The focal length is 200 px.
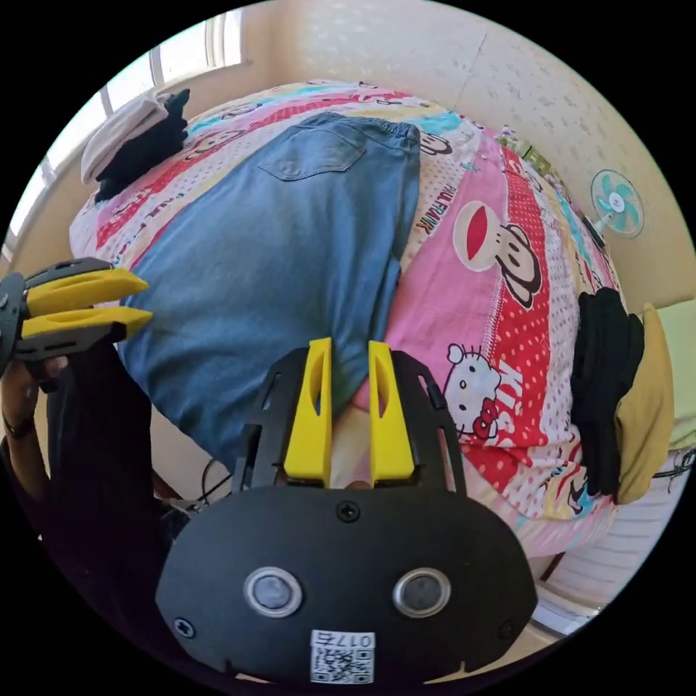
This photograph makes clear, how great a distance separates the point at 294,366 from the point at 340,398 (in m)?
0.052

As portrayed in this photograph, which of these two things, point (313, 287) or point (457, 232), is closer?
point (313, 287)

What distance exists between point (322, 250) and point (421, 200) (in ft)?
0.603

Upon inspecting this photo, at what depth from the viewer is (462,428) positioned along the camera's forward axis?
13.2 centimetres

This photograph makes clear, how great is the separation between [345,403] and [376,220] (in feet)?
0.604

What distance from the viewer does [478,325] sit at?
173 mm

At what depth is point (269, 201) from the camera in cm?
16.9

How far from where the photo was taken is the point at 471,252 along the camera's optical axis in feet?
0.684

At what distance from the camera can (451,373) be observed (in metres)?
0.150

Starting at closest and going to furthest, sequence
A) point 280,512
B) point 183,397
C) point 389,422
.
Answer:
point 280,512
point 389,422
point 183,397

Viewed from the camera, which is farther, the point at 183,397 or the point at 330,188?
the point at 330,188

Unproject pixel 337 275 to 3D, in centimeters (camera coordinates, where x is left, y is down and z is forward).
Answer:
(1.0, -6.7, 16.3)

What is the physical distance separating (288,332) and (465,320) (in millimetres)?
157

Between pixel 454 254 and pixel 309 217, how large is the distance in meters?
0.167

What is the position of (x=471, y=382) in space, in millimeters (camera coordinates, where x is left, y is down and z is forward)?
(-100, 22, 149)

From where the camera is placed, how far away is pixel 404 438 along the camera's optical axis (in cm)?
6.9

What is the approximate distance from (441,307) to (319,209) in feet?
0.507

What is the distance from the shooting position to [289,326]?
5.73 inches

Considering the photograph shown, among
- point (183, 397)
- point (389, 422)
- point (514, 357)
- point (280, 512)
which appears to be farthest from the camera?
point (514, 357)

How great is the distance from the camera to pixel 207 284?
0.140 metres

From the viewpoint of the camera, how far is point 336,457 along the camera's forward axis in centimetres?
13.8

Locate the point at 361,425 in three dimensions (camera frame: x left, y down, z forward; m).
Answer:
(-0.008, 0.050, 0.142)

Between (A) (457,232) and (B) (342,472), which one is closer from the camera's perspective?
(B) (342,472)
